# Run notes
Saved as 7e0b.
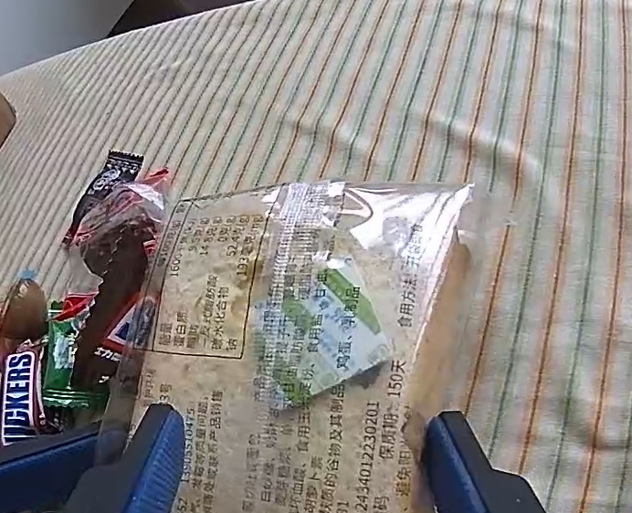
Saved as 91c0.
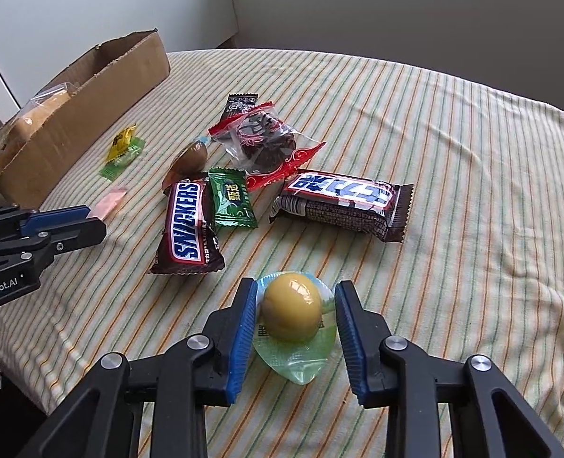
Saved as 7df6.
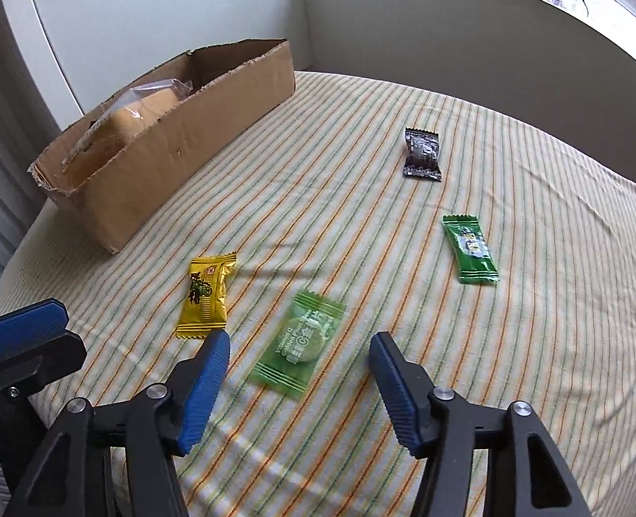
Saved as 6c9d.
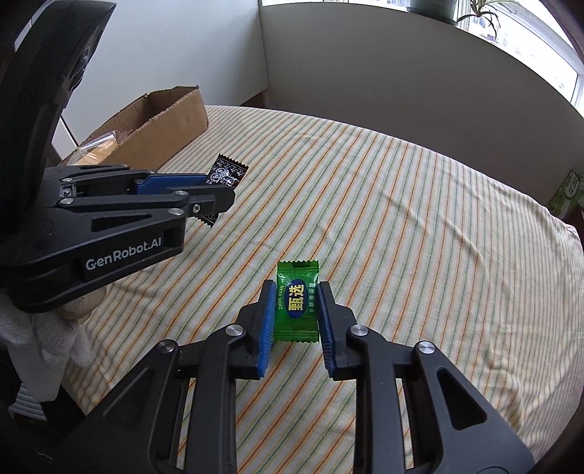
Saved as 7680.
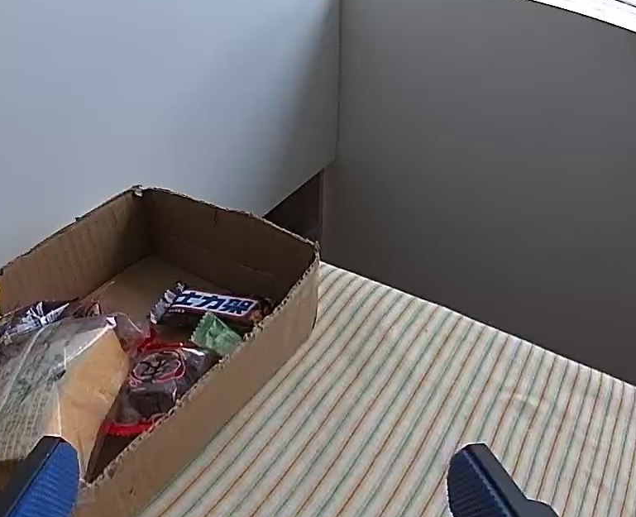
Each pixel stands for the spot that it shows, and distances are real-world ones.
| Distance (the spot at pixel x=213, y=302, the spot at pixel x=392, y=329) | 5 inches |
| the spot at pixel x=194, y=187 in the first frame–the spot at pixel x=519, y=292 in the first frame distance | 6 inches |
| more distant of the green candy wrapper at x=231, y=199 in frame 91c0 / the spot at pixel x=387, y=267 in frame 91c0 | the green candy wrapper at x=231, y=199 in frame 91c0 |
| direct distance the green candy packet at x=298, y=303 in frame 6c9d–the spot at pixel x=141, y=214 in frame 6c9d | 3 inches |
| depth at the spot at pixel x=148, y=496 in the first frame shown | 3 inches |
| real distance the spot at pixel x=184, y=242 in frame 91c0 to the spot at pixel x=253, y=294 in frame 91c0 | 2 inches |
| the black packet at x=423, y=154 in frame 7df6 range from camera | 7 inches |
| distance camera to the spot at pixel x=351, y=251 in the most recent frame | 36 inches |
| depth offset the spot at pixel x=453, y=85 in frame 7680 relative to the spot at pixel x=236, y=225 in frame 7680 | 13 inches |
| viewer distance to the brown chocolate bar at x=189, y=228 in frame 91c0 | 6 inches |
